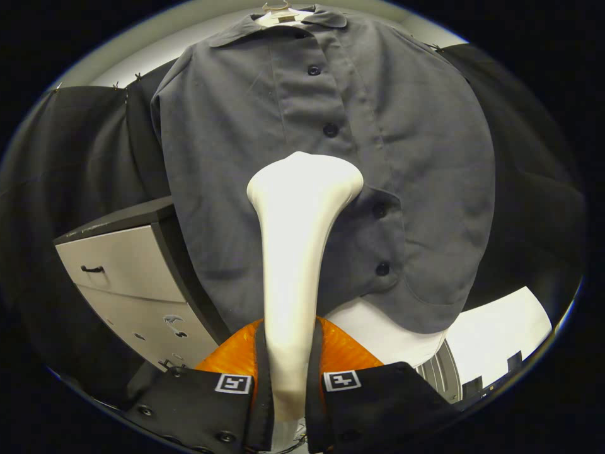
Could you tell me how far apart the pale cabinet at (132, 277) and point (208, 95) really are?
approximately 37.3 cm
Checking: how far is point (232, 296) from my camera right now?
approximately 24.1 cm
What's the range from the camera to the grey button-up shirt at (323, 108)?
approximately 19.5 cm
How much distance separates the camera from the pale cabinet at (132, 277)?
approximately 26.4 cm
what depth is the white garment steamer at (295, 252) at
approximately 11.9 cm
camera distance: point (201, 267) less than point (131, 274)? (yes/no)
yes
